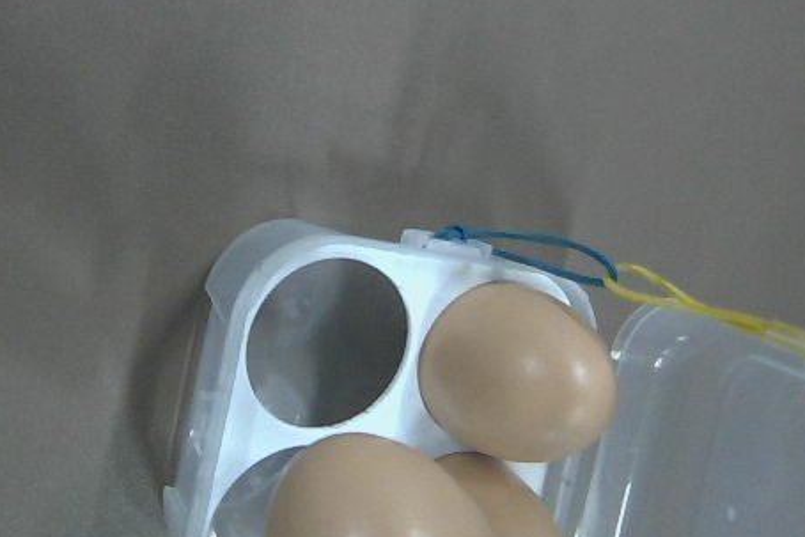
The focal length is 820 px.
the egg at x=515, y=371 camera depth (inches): 8
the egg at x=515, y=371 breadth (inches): 2
